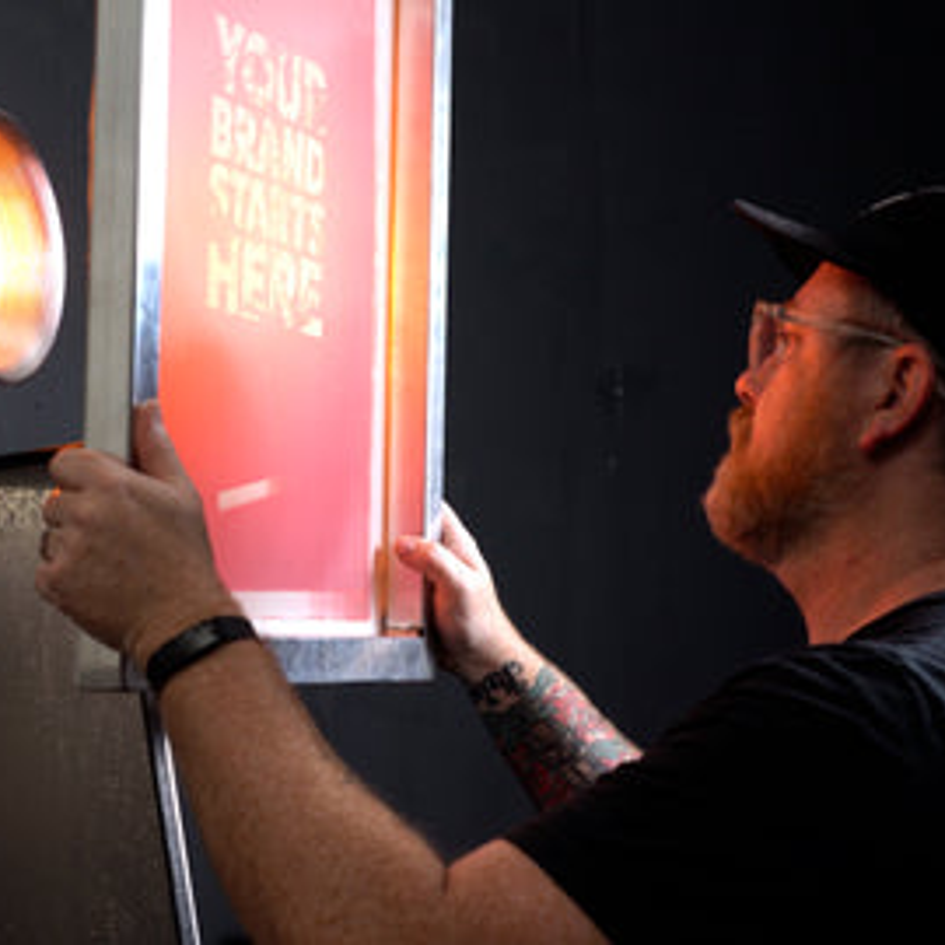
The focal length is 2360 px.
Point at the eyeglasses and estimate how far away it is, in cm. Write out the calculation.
Pixel: (782, 316)
Edges: (747, 334), (897, 337)
Apparent span = sqrt((897 - 747)**2 + (337 - 334)**2) = 150 px
Actual span ~ 10.3 cm
Distance = focal length * actual span / apparent span = 2360 * 10.3 / 150 = 162.1 cm
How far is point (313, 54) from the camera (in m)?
1.487
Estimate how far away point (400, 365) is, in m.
1.543
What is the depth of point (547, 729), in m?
1.766
